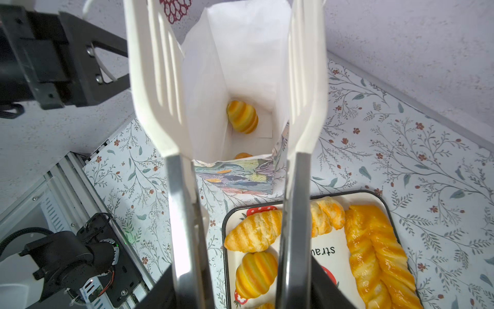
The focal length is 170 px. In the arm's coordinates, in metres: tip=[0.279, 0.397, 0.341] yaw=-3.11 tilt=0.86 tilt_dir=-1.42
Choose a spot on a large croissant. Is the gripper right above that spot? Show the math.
Large croissant: at (254, 234)
Where the gripper would land: (263, 231)
Offset right in the picture ≈ -0.016 m
Offset up in the picture ≈ -0.005 m
Picture right, in the arm's axes = (cos(yaw), sin(yaw)) = (cos(-3.11), sin(-3.11)) = (-1.000, -0.032)
Picture up, in the arm's axes = (-sin(yaw), cos(yaw)) = (0.032, -1.000)
Move = offset right × picture right + offset up × picture up = -0.016 × (-1.000, -0.032) + (-0.005) × (0.032, -1.000) = (0.016, 0.006) m
Target = tip + move = (0.279, 0.397) + (0.016, 0.006) = (0.295, 0.403) m
Length of the move = √(0.016² + 0.006²) = 0.017 m
Lined up (within 0.02 m)? 0.017 < 0.02, so yes
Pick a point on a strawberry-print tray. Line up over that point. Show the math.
Strawberry-print tray: at (330, 251)
Where the gripper would land: (263, 231)
Offset right in the picture ≈ 0.135 m
Offset up in the picture ≈ -0.039 m
Picture right, in the arm's axes = (cos(yaw), sin(yaw)) = (cos(-3.11), sin(-3.11)) = (-1.000, -0.032)
Picture up, in the arm's axes = (-sin(yaw), cos(yaw)) = (0.032, -1.000)
Move = offset right × picture right + offset up × picture up = 0.135 × (-1.000, -0.032) + (-0.039) × (0.032, -1.000) = (-0.136, 0.035) m
Target = tip + move = (0.279, 0.397) + (-0.136, 0.035) = (0.143, 0.432) m
Length of the move = √((-0.136)² + 0.035²) = 0.140 m
Already lined up (within 0.02 m)? 0.140 ≥ 0.02, so no
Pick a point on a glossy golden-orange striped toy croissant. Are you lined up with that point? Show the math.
Glossy golden-orange striped toy croissant: at (385, 279)
Where the gripper would land: (263, 231)
Offset right in the picture ≈ 0.216 m
Offset up in the picture ≈ -0.078 m
Picture right, in the arm's axes = (cos(yaw), sin(yaw)) = (cos(-3.11), sin(-3.11)) = (-1.000, -0.032)
Picture up, in the arm's axes = (-sin(yaw), cos(yaw)) = (0.032, -1.000)
Move = offset right × picture right + offset up × picture up = 0.216 × (-1.000, -0.032) + (-0.078) × (0.032, -1.000) = (-0.218, 0.071) m
Target = tip + move = (0.279, 0.397) + (-0.218, 0.071) = (0.061, 0.468) m
Length of the move = √((-0.218)² + 0.071²) = 0.229 m
Lined up (within 0.02 m)? 0.229 ≥ 0.02, so no
